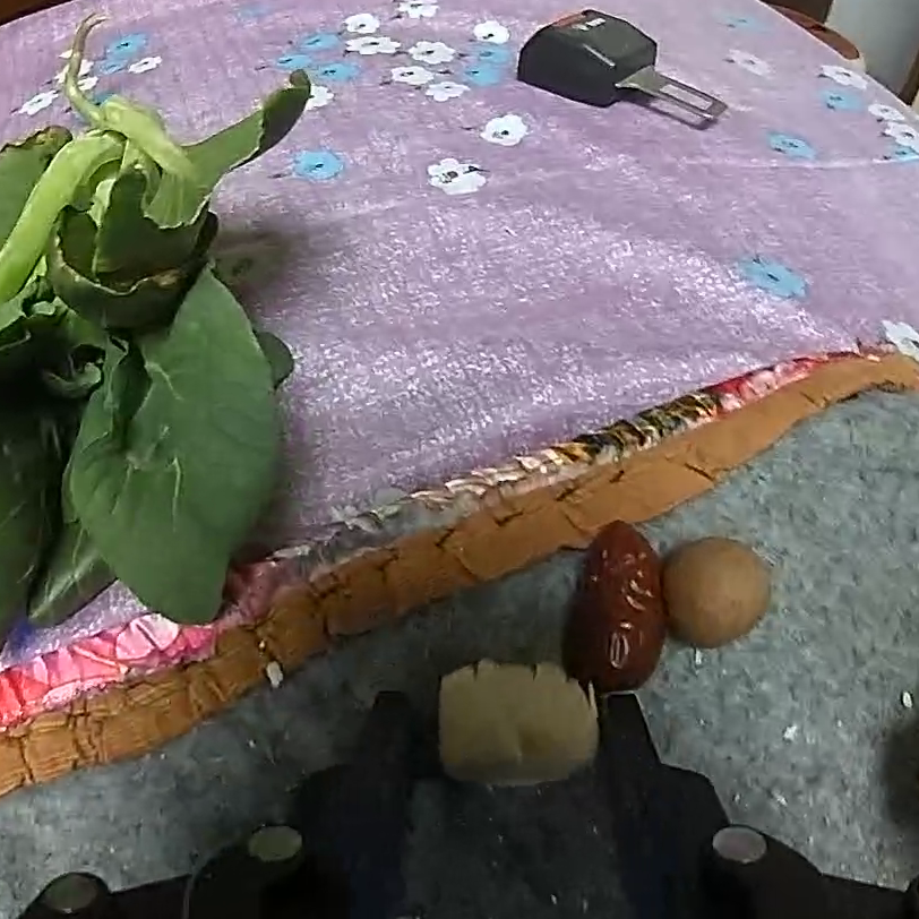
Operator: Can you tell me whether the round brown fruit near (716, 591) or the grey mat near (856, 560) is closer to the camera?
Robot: the round brown fruit
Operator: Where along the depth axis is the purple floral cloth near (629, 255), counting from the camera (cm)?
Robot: approx. 19.9 centimetres
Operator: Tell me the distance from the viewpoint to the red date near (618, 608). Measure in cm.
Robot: approx. 12.7 centimetres
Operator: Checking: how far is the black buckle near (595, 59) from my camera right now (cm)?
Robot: approx. 22.9 centimetres
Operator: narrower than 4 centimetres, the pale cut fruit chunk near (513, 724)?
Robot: yep
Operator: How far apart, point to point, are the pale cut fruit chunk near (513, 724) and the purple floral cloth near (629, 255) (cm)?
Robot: approx. 15.0 centimetres
